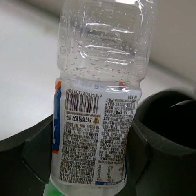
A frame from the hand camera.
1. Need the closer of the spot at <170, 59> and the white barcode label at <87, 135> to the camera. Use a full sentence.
Comparing how far the spot at <170, 59> and the white barcode label at <87, 135> are from the camera, the nearer is the white barcode label at <87, 135>.
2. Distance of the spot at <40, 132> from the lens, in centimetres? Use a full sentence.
The spot at <40, 132> is at a depth of 9.9 centimetres.
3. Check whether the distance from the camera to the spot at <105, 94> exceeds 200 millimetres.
No
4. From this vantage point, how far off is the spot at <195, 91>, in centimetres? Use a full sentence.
Measured from the camera, the spot at <195, 91> is 72.9 centimetres away.
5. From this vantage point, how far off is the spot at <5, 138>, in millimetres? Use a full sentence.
The range from the camera to the spot at <5, 138> is 361 millimetres.
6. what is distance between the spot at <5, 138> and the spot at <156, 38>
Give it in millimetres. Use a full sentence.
The actual distance between the spot at <5, 138> and the spot at <156, 38> is close to 553 millimetres.
